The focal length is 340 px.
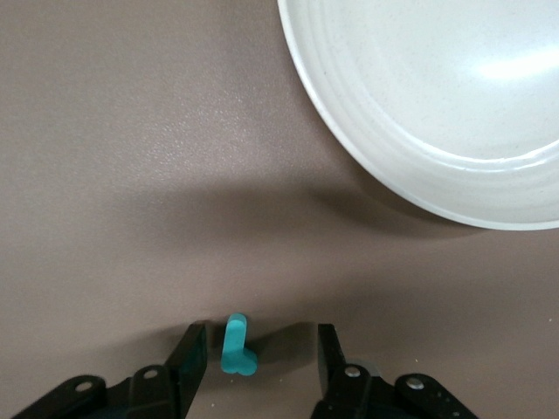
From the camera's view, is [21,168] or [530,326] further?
[530,326]

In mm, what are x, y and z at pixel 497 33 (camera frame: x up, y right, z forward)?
(81, 96, 150)

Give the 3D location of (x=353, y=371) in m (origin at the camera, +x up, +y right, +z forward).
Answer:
(-0.053, 0.024, 0.113)

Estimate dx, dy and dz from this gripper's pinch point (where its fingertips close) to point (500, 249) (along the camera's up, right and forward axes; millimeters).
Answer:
(45, 117, 0)

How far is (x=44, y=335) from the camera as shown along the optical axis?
0.502 ft

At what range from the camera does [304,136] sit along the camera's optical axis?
15.2 centimetres

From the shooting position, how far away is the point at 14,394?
155mm

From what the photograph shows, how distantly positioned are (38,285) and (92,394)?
0.07 meters

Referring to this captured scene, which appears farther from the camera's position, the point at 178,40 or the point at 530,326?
the point at 530,326

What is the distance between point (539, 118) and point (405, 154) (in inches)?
2.69

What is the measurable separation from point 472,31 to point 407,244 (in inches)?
3.93

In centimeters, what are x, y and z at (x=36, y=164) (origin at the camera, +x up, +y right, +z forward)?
(2.1, -10.6, 14.5)

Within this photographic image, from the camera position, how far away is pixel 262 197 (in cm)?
15.4

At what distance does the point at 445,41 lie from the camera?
0.15 meters

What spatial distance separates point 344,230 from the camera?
0.16 m

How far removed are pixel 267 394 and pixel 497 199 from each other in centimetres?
14.0

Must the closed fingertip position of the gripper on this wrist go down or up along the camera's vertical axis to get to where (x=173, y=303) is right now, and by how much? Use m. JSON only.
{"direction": "up", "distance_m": 0.021}

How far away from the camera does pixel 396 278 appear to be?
0.532ft

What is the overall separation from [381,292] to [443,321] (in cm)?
3.6

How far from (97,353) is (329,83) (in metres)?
0.16

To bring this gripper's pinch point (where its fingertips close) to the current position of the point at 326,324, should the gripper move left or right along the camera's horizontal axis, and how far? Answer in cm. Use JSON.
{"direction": "right", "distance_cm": 3.1}

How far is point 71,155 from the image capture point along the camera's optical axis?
0.14m

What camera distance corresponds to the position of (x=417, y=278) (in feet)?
0.53

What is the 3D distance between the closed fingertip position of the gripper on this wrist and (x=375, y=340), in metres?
0.06
